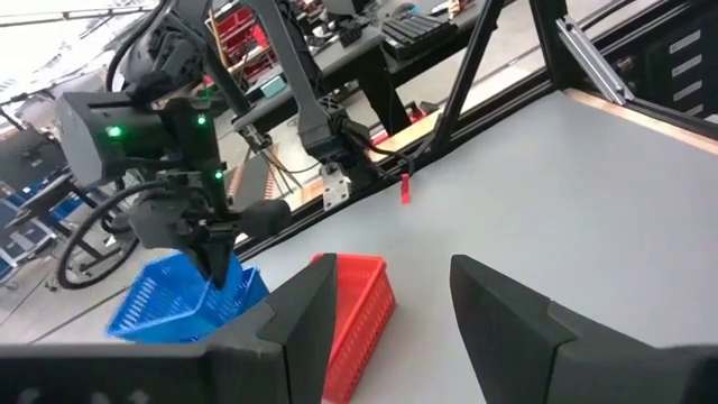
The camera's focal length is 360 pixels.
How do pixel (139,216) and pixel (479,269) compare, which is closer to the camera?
Pixel (479,269)
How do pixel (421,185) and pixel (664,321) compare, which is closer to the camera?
Pixel (664,321)
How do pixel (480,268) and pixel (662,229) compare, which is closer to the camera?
Pixel (480,268)
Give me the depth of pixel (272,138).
Approx. 106.4 cm
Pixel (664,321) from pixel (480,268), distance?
Approx. 27.4 cm
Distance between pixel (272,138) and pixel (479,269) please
Approx. 103.7 cm
